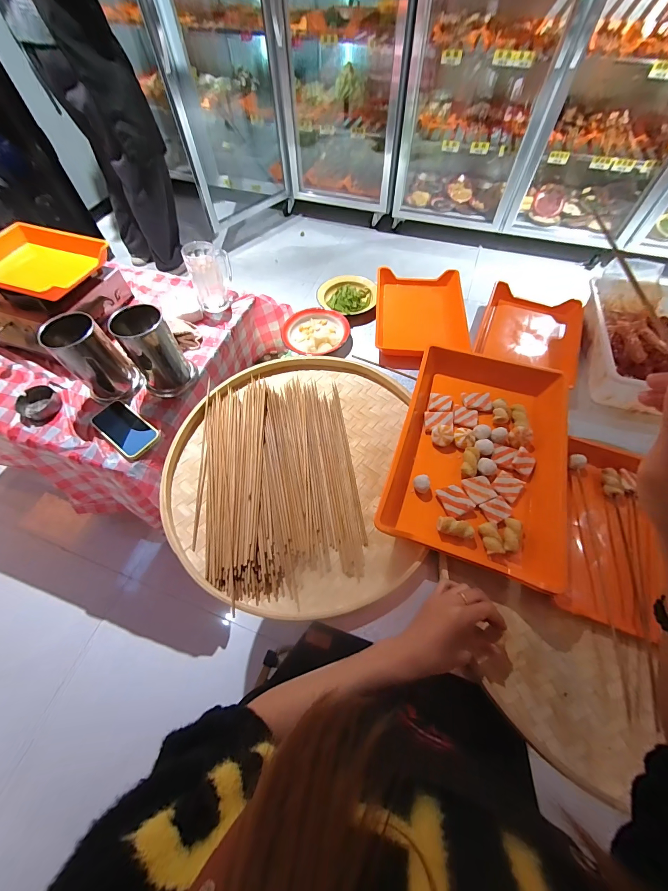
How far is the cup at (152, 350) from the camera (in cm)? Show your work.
Edges: (124, 307), (182, 392)
Actual size ≈ 22.1 cm
Size in the image = √((182 - 124)² + (392 - 307)²) = 103 px
Focal length ≈ 330 px
Depth = focal length × actual size / size in the image = 330 × 22.1 / 103 = 70.8 cm
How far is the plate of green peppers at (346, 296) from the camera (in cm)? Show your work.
Edges: (316, 296), (376, 296)
Actual size ≈ 15.1 cm
Size in the image = 376 - 316 = 60 px
Depth = focal length × actual size / size in the image = 330 × 15.1 / 60 = 83.0 cm
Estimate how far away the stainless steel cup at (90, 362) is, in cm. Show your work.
Edges: (52, 318), (132, 397)
Actual size ≈ 23.5 cm
Size in the image = √((132 - 52)² + (397 - 318)²) = 112 px
Depth = focal length × actual size / size in the image = 330 × 23.5 / 112 = 69.2 cm
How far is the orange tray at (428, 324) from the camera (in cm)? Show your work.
Edges: (386, 267), (386, 367)
Actual size ≈ 23.7 cm
Size in the image = 367 - 267 = 100 px
Depth = focal length × actual size / size in the image = 330 × 23.7 / 100 = 78.2 cm
